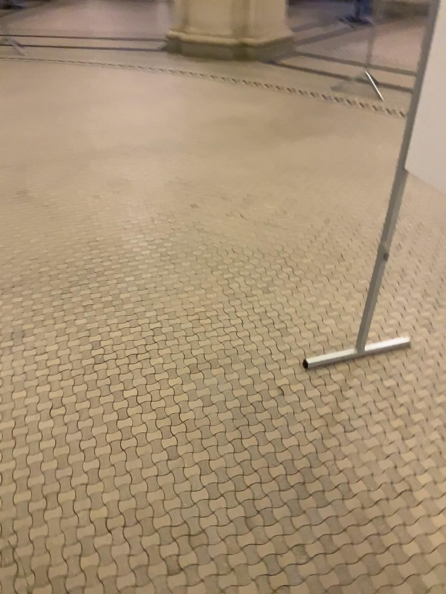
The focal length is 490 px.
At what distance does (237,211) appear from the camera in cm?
272

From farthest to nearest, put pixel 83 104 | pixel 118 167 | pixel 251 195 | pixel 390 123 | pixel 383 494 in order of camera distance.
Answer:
pixel 83 104 → pixel 390 123 → pixel 118 167 → pixel 251 195 → pixel 383 494

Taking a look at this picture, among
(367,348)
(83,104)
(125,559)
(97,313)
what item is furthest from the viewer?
(83,104)

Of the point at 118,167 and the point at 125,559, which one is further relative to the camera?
the point at 118,167

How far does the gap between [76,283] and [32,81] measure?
365 centimetres

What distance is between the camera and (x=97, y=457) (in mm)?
1480

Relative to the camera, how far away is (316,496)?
1.38 m

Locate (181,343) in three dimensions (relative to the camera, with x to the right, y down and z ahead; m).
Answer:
(-0.16, 0.20, 1.88)

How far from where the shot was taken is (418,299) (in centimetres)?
209

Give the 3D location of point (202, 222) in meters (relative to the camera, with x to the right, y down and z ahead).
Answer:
(-0.11, -0.36, 2.62)

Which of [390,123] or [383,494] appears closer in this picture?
[383,494]

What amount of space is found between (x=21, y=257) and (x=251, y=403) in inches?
54.8

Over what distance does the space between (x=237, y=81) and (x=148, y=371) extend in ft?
12.9

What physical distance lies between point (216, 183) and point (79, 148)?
3.74ft

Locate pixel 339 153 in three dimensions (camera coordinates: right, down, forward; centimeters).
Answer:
(81, -95, 339)

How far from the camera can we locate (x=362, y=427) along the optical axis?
1.56m

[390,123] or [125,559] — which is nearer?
[125,559]

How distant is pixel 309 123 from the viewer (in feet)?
12.8

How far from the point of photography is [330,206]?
2.76 meters

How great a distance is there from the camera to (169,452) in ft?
4.90

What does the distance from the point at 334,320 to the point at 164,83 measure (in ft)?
12.2

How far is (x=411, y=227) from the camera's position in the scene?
102 inches

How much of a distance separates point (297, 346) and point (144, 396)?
23.6 inches
